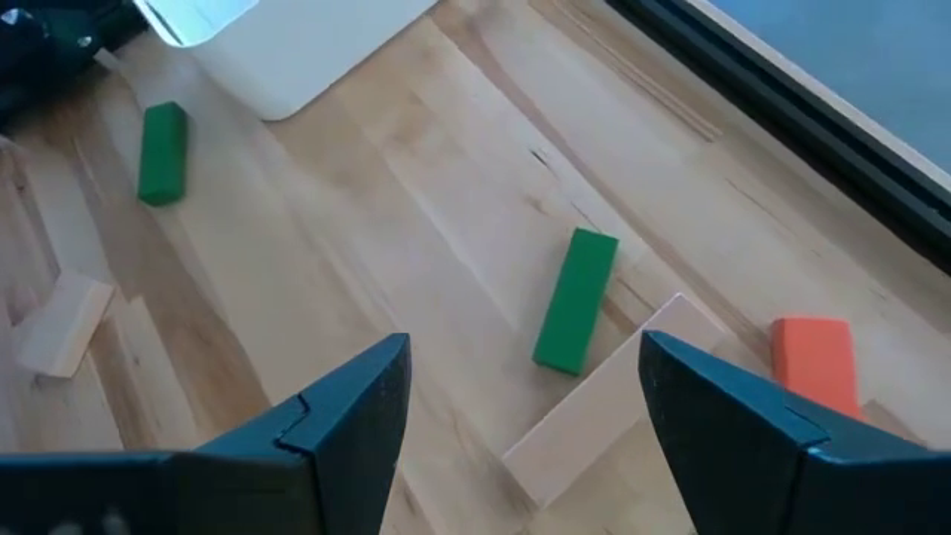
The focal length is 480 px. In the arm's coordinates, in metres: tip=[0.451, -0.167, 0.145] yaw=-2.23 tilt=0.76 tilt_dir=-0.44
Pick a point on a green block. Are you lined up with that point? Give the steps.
Green block: pixel (572, 309)
Where the gripper would land, going straight down: (563, 409)
Gap right in the picture ≈ 0.007 m
Gap up in the picture ≈ 0.048 m
Picture right, in the arm's axes = (cos(yaw), sin(yaw)) = (cos(-2.23), sin(-2.23)) = (-0.612, -0.790)
Picture up, in the arm's axes = (-sin(yaw), cos(yaw)) = (0.790, -0.612)
Move = gap right · picture right + gap up · picture up = 0.007 · (-0.612, -0.790) + 0.048 · (0.790, -0.612) = (0.034, -0.035) m
Goal = tip + move = (0.451, -0.167) + (0.034, -0.035) = (0.485, -0.202) m
Length of the move = √(0.034² + (-0.035)²) = 0.049 m
Lined up (within 0.02 m)? 0.049 ≥ 0.02, so no
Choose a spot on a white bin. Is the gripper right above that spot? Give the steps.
White bin: pixel (275, 46)
Where the gripper would land, going straight down: (563, 409)
Gap right in the picture ≈ -0.158 m
Gap up in the picture ≈ 0.207 m
Picture right, in the arm's axes = (cos(yaw), sin(yaw)) = (cos(-2.23), sin(-2.23)) = (-0.612, -0.790)
Picture up, in the arm's axes = (-sin(yaw), cos(yaw)) = (0.790, -0.612)
Move = gap right · picture right + gap up · picture up = -0.158 · (-0.612, -0.790) + 0.207 · (0.790, -0.612) = (0.260, -0.002) m
Goal = tip + move = (0.451, -0.167) + (0.260, -0.002) = (0.711, -0.169) m
Length of the move = √(0.260² + (-0.002)²) = 0.260 m
Lined up (within 0.02 m)? 0.260 ≥ 0.02, so no
